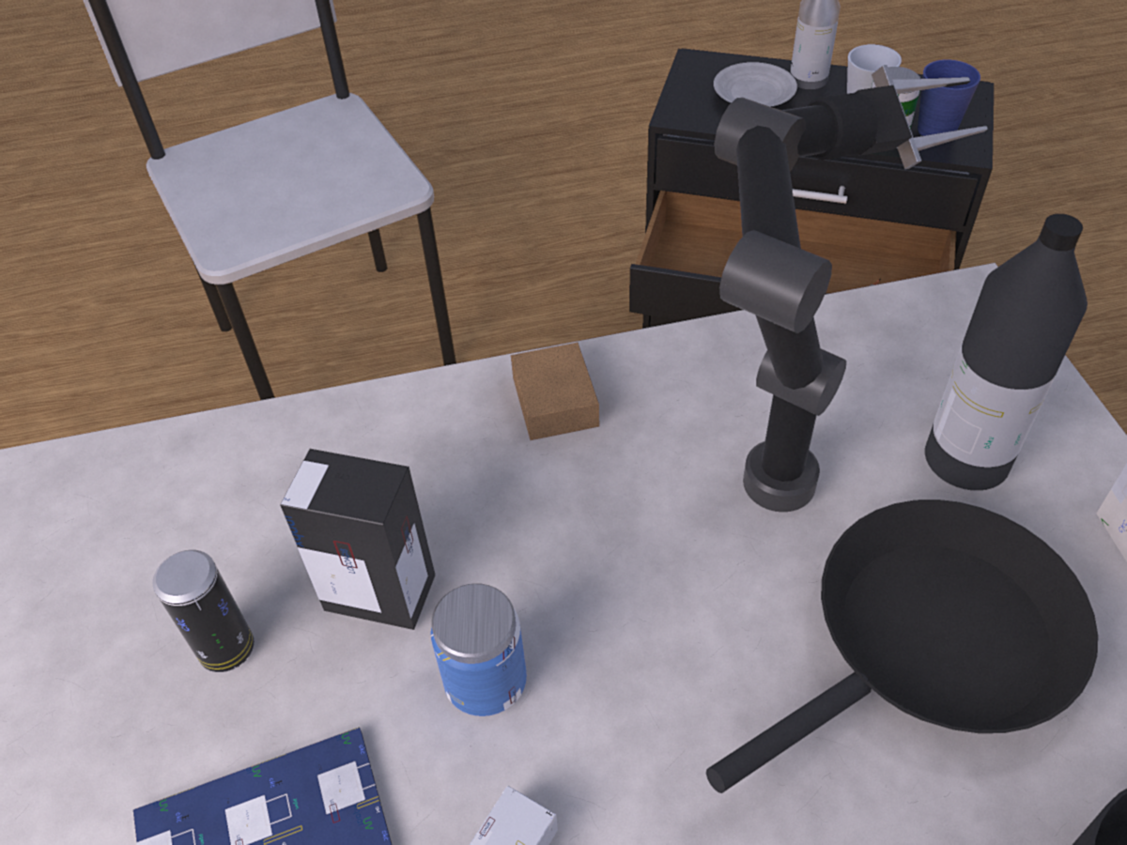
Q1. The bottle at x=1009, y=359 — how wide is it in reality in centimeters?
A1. 8.6 cm

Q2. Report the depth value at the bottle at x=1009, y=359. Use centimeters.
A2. 93.1 cm

